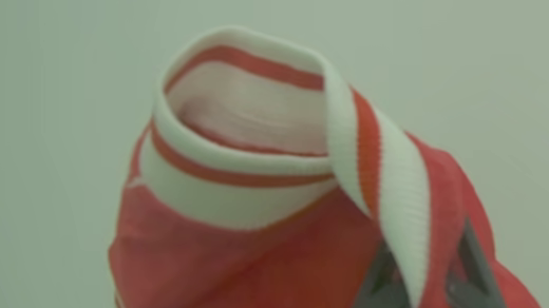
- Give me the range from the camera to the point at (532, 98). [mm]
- 665 mm
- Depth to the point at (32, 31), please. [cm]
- 53.7 cm
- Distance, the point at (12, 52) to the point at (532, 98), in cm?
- 59.6 cm
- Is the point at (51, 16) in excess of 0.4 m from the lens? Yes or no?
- yes
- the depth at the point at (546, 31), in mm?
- 675 mm
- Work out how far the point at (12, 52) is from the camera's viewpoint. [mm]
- 532 mm
